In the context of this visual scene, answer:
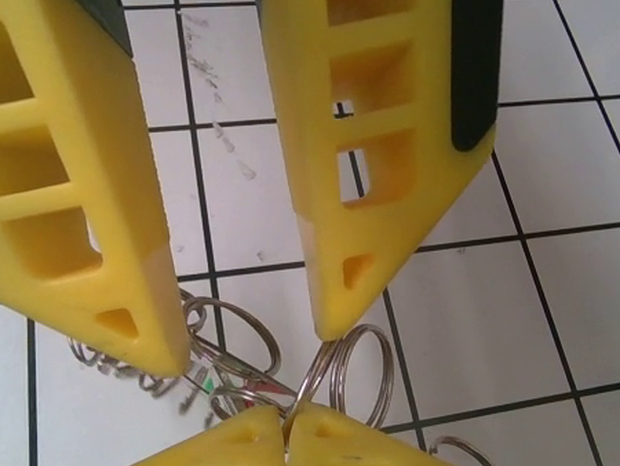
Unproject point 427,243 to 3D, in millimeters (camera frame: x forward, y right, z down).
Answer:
(346, 73, 6)

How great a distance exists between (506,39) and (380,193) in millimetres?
395

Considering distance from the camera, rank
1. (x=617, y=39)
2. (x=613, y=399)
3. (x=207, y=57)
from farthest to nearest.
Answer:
(x=617, y=39)
(x=207, y=57)
(x=613, y=399)

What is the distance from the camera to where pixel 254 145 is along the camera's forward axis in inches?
13.68

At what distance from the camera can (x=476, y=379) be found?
31.9 cm

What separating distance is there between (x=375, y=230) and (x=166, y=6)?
1.165ft

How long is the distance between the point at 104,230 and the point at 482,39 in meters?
0.054

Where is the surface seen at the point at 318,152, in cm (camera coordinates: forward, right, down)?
(7.1, 0.1, -1.0)

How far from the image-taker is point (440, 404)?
1.014 feet

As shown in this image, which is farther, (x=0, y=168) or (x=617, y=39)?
(x=617, y=39)

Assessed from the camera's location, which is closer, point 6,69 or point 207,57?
point 6,69

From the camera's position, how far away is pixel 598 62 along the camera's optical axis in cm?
43.2

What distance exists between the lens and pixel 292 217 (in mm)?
333

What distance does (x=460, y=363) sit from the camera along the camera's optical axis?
32.0 cm

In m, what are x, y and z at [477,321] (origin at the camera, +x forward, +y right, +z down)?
(0.332, 0.100, 0.053)

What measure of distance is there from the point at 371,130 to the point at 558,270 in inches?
12.77

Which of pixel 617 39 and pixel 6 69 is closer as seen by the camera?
pixel 6 69

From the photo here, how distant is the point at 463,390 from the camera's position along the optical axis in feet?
1.033

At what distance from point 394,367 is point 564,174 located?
188 mm

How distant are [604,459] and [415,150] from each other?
318 mm

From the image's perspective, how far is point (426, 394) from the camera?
31.0 cm

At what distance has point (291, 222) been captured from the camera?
332mm

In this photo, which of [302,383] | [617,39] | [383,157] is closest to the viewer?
[383,157]
